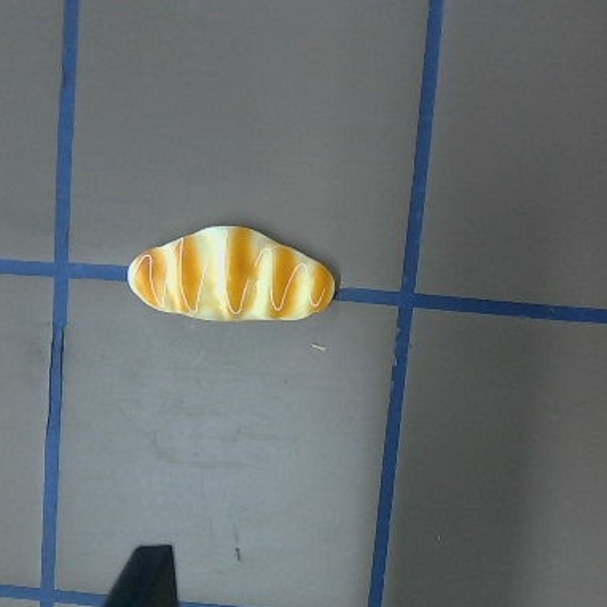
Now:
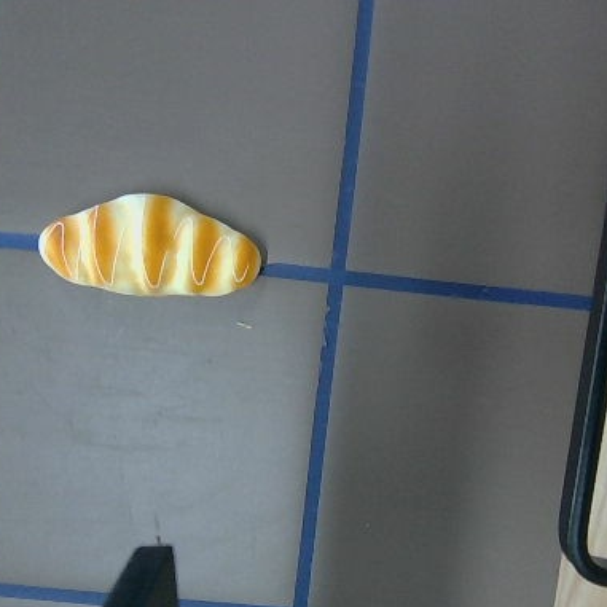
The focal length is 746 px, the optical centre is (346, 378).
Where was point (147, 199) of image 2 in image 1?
[228, 231]
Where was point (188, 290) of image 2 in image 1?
[267, 315]
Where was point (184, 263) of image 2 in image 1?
[263, 290]
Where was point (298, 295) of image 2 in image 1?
[370, 318]
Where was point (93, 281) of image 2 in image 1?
[178, 308]
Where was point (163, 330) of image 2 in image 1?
[242, 353]
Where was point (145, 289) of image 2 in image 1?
[227, 315]
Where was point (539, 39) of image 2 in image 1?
[600, 66]
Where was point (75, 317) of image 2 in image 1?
[160, 342]
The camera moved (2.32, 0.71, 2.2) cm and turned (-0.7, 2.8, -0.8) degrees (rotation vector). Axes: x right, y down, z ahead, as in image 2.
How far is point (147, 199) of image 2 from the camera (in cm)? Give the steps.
In image 1: (228, 231)
Lens distortion: small
Corrected for the turn = (228, 231) rotated by (0.7, -2.8, 0.8) degrees = (192, 218)
Parallax in x = 192 − 147 = 45 px
Pixels from centre = 192 − 346 = -154 px
Depth = (focal length × move right − pixels from centre × move ahead) / parallax = (746 × 2.32 − (-154) × 2.2) / 45 = (1730.72 − (-338.8)) / 45 = 2069.52 / 45 = 46.0 cm
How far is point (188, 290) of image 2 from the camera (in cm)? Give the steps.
In image 1: (267, 315)
Lens distortion: small
Corrected for the turn = (267, 315) rotated by (0.7, -2.8, 0.8) degrees = (231, 304)
Parallax in x = 231 − 188 = 43 px
Pixels from centre = 231 − 346 = -115 px
Depth = (focal length × move right − pixels from centre × move ahead) / parallax = (746 × 2.32 − (-115) × 2.2) / 43 = (1730.72 − (-253)) / 43 = 1983.72 / 43 = 46.1 cm
